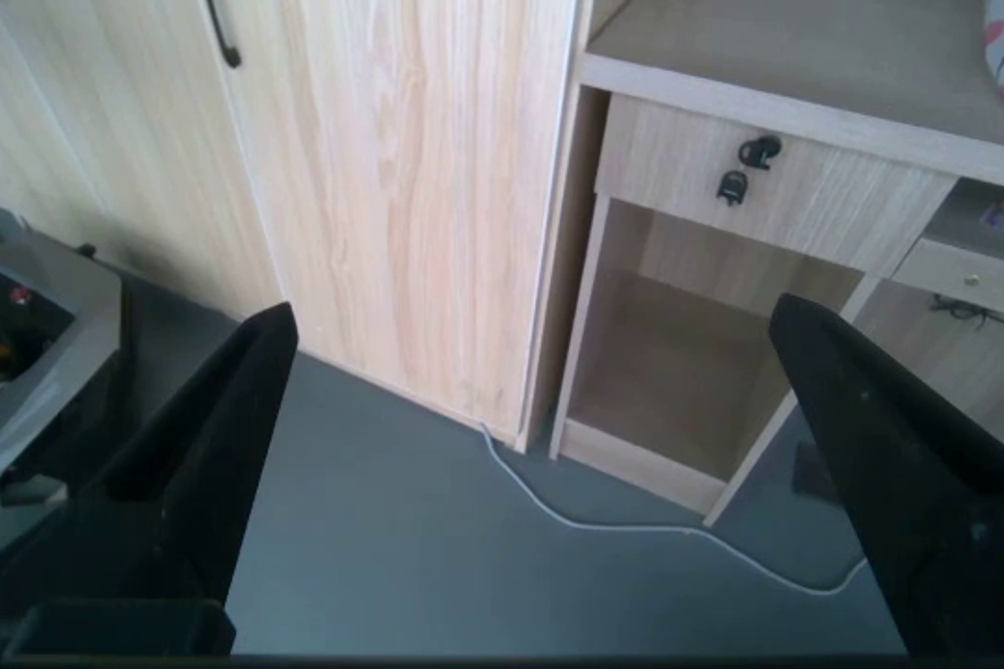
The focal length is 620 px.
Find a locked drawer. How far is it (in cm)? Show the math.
Location: (839, 205)
Opposite edges: (604, 144), (923, 227)
Size in pixels = √((923 - 604)² + (227 - 144)²) = 330 px
Physical size ≈ 27.5 cm
Depth = focal length × physical size / size in pixels = 620 × 27.5 / 330 = 51.7 cm
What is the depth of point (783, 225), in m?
0.557
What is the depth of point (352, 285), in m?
0.864
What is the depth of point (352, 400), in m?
1.059
